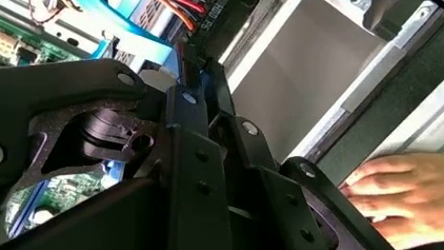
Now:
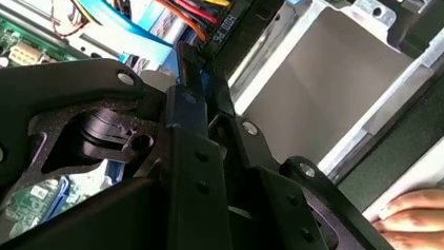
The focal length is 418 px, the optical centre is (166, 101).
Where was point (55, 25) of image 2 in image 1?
[32, 13]
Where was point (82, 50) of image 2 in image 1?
[58, 35]
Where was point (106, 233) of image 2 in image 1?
on the gripper
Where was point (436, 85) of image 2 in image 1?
[407, 65]
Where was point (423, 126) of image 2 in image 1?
[396, 102]
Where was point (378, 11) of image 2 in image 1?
out of view
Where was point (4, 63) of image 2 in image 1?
out of view
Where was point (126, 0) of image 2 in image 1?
out of view
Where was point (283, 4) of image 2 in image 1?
out of view
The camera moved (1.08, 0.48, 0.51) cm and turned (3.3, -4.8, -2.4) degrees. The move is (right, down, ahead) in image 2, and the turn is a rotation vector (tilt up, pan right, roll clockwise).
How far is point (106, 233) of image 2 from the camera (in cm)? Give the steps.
Match in image 1: it moves with the camera, so can't triangulate
Depth by eye: about 7.3 cm
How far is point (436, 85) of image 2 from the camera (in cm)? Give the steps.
Match in image 1: (407, 65)
Lens distortion: small
Without the rotation = (407, 65) rotated by (-3.3, 4.8, 2.4) degrees = (456, 99)
Disparity in x = 456 - 436 = 20 px
Pixels from centre = 456 - 166 = 290 px
Depth = (focal length * move right - pixels from centre * move ahead) / disparity = (418 * 1.08 - 290 * 0.51) / 20 = (451.44 - 147.9) / 20 = 303.54 / 20 = 15.2 cm
